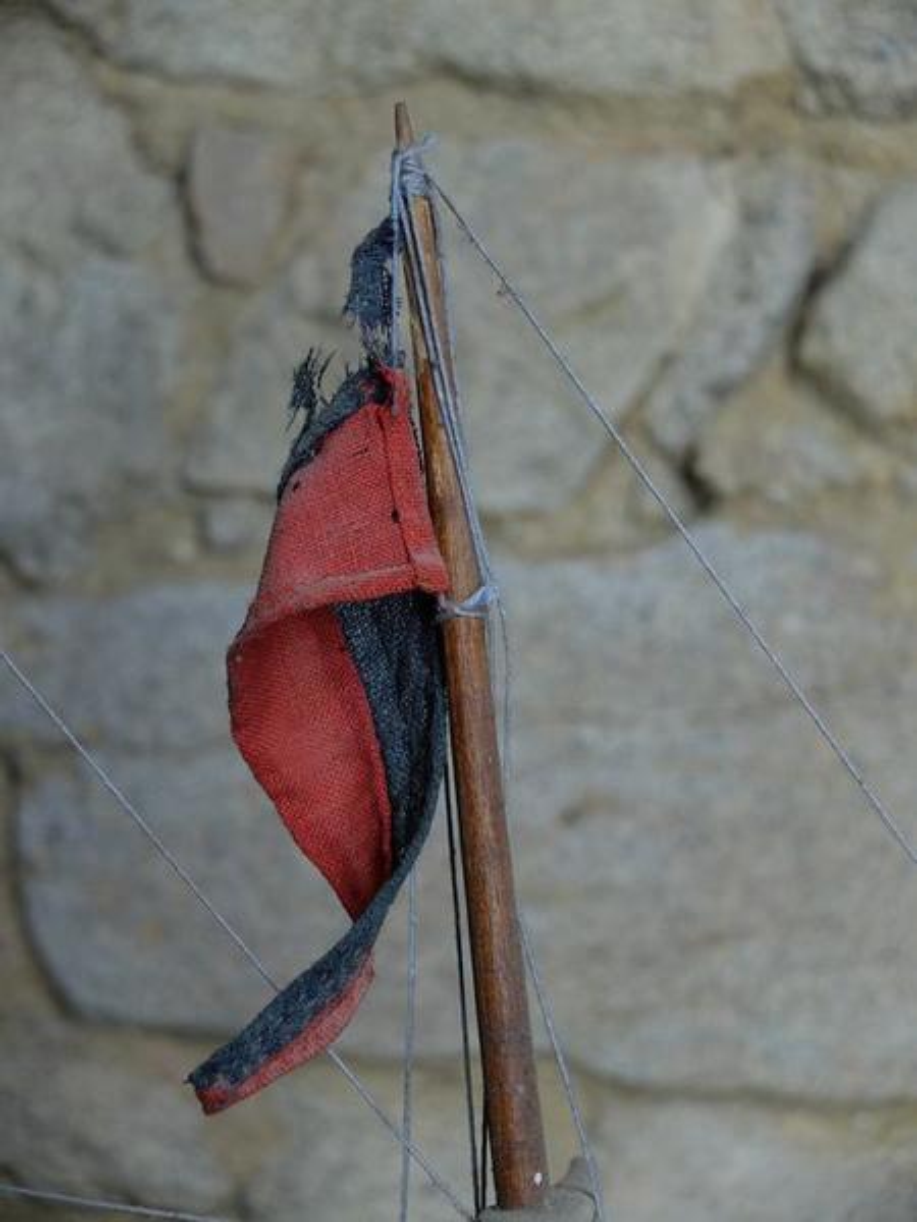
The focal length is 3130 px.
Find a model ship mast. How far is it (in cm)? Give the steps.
Position in the image: (477, 772)
Edge pixels: (404, 113), (526, 1204)
Span in pixels = √((526 - 404)² + (1204 - 113)²) = 1098 px
Real span ≈ 16.0 cm
Depth = focal length × real span / span in pixels = 3130 × 16.0 / 1098 = 45.6 cm
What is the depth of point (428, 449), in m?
0.45
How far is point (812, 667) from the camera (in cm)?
58.6
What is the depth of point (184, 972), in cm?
60.7
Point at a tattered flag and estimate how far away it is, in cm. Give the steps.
Position in the image: (343, 689)
Edge pixels: (300, 1062), (380, 231)
Span in pixels = √((380 - 300)² + (1062 - 231)²) = 835 px
Real span ≈ 12.2 cm
Depth = focal length × real span / span in pixels = 3130 × 12.2 / 835 = 45.7 cm
